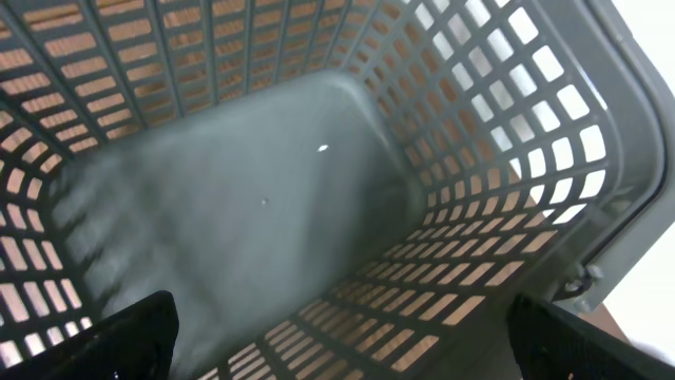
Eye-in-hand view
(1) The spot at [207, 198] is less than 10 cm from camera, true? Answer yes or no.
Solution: no
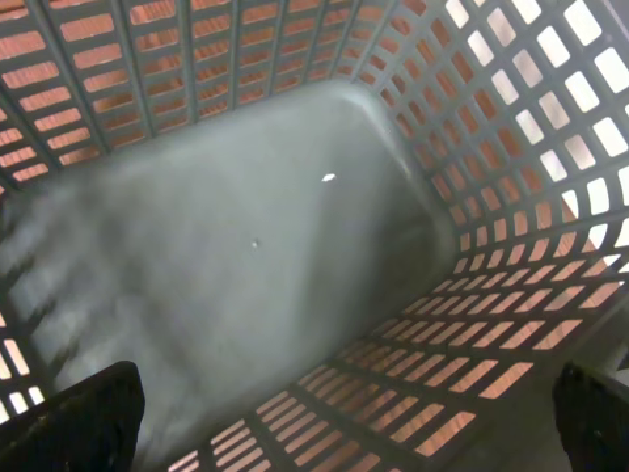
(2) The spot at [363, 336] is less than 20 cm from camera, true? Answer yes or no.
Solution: no
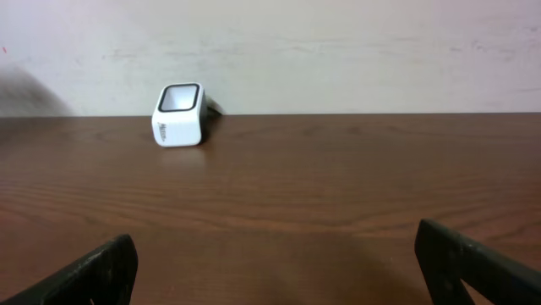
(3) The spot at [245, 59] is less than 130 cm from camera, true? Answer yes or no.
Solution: yes
